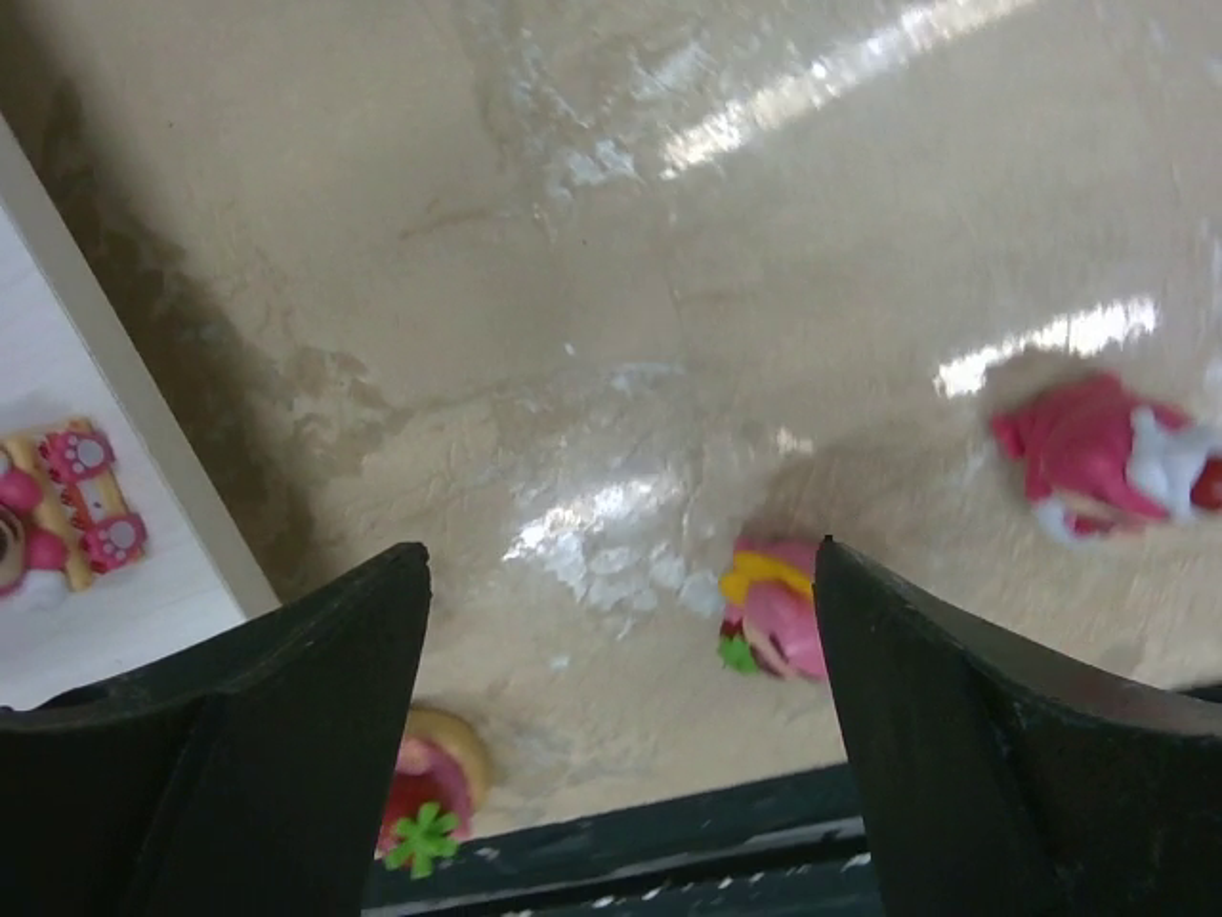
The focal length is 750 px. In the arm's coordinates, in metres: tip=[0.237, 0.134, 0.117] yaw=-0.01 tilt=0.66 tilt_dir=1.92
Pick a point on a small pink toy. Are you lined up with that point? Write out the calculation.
Small pink toy: at (1117, 459)
Where the gripper would land if lowered vertically: (708, 442)
Gap right in the picture: about 0.104 m
Gap up in the picture: about 0.014 m (measured in the arm's xy plane; from this camera angle, the point appears below the landing spot)
Picture right, in the arm's axes = (cos(yaw), sin(yaw)) = (cos(-0.01), sin(-0.01)) = (1.000, -0.010)
Picture up, in the arm's axes = (-sin(yaw), cos(yaw)) = (0.010, 1.000)
Move = gap right * picture right + gap up * picture up = 0.104 * (1.000, -0.010) + 0.014 * (0.010, 1.000) = (0.104, 0.013) m
New position = tip + move = (0.237, 0.134) + (0.104, 0.013) = (0.341, 0.147) m
Distance to move = sqrt(0.104^2 + 0.013^2) = 0.105 m
Lined up (within 0.02 m)? 0.105 >= 0.02, so no
